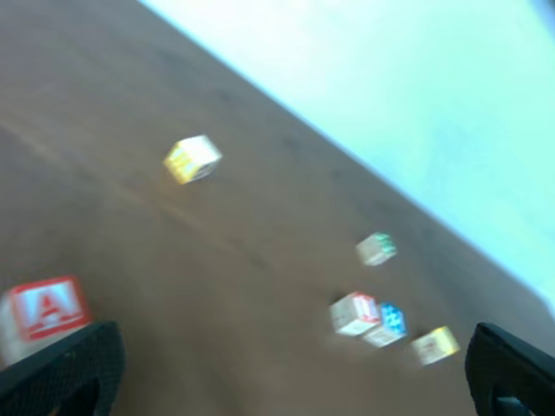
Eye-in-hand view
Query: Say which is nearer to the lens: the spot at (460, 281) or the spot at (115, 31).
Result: the spot at (115, 31)
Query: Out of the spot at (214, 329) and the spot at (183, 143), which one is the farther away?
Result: the spot at (183, 143)
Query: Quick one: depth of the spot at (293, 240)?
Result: ~16.2 inches
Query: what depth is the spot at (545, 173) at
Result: ~28.2 inches
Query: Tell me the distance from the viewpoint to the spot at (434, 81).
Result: ~23.9 inches
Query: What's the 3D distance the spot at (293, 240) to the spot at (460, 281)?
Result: ~16.2 inches
